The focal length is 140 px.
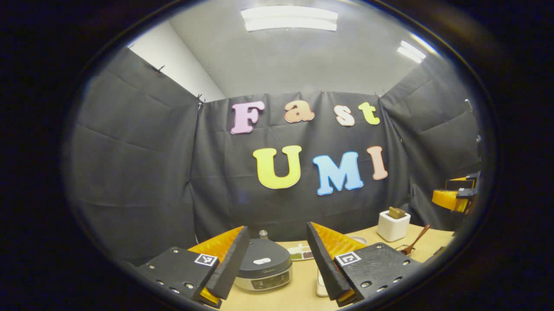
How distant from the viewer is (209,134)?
1.090 meters

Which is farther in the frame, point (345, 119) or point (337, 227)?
point (345, 119)

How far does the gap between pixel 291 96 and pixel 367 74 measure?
2.071 metres

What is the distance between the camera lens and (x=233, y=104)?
1.177m

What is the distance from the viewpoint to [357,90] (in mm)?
2176

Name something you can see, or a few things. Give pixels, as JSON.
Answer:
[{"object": "rice cooker", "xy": [263, 270]}]

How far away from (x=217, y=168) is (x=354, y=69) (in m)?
2.838

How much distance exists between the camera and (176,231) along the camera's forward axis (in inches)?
24.31

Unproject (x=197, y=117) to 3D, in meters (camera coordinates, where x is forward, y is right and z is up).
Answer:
(1.134, -0.778, 0.429)

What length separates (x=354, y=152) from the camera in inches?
37.50

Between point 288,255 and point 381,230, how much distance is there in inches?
24.36

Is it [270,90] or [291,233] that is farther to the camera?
[270,90]

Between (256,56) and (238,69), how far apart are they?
1.577ft

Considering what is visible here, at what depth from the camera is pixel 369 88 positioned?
206.4 cm

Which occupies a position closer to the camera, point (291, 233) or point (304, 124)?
point (291, 233)

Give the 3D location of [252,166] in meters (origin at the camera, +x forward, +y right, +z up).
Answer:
(0.979, -0.175, -0.081)

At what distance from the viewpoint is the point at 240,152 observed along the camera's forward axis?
3.349 ft

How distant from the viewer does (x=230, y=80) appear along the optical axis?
2387mm
